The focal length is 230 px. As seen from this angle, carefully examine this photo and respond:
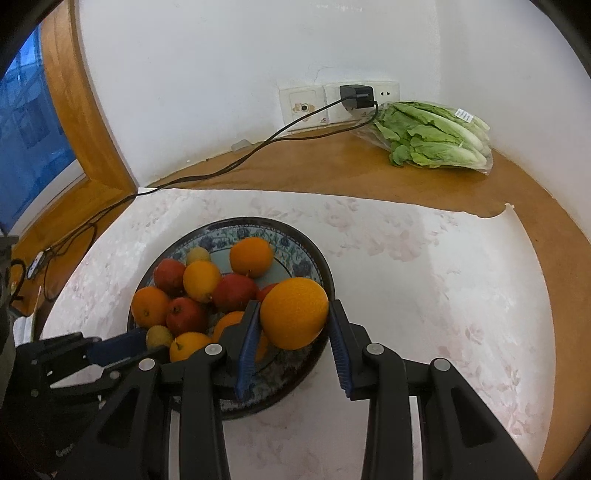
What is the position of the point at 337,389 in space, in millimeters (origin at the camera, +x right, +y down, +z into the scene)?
(26, 88, 121)

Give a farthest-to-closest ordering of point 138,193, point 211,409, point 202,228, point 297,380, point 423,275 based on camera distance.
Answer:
point 138,193 → point 202,228 → point 423,275 → point 297,380 → point 211,409

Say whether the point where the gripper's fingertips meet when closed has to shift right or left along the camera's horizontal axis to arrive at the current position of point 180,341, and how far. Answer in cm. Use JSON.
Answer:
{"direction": "left", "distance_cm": 7.0}

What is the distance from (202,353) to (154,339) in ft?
0.297

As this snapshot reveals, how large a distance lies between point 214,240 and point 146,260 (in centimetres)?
9.9

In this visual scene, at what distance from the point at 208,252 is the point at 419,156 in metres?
0.301

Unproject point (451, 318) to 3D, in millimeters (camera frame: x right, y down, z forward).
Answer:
(114, 51, 133)

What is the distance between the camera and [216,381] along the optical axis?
2.54 inches

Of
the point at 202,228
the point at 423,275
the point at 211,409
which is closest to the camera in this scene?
the point at 211,409

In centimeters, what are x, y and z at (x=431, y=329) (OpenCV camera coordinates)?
(9.5, 5.7, 13.2)

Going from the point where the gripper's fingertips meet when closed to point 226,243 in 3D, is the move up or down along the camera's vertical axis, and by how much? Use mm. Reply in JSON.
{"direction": "up", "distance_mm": 41}

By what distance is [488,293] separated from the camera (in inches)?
5.35

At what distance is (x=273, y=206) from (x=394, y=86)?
40.8 centimetres

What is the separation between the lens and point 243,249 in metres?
0.169

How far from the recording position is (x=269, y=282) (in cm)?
17.8

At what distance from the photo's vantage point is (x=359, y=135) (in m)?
0.317

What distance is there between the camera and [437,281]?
155 mm

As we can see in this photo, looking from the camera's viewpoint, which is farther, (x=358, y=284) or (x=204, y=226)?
(x=204, y=226)

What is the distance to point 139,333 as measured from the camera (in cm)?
13.2

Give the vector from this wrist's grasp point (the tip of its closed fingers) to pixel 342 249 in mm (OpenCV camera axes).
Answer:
(40, -35, 66)

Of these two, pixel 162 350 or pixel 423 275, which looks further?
pixel 423 275

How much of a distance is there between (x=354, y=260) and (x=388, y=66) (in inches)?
17.76

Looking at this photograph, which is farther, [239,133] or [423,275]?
[239,133]

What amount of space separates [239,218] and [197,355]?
161mm

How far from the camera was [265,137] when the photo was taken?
0.406 meters

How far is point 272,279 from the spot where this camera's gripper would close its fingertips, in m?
0.055

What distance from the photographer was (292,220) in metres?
0.234
